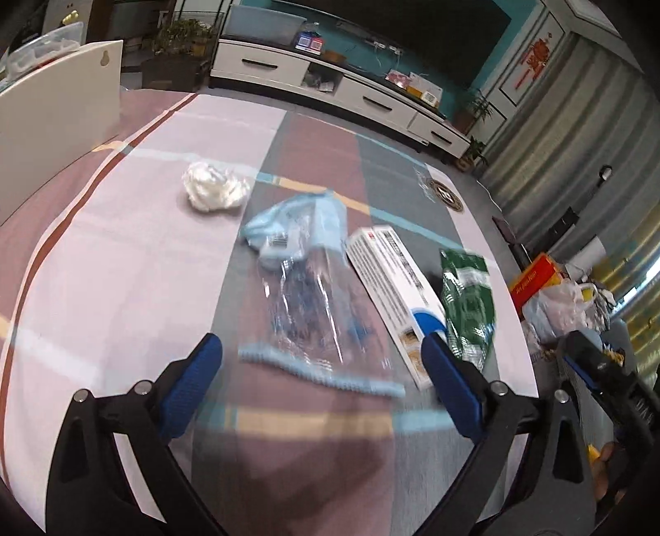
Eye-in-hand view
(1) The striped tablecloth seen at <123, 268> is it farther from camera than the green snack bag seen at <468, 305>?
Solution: no
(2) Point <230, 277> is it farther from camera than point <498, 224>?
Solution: no
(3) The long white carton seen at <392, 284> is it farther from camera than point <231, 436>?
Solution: yes
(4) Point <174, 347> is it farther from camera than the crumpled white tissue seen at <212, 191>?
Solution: no
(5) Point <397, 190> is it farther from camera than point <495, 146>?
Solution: no
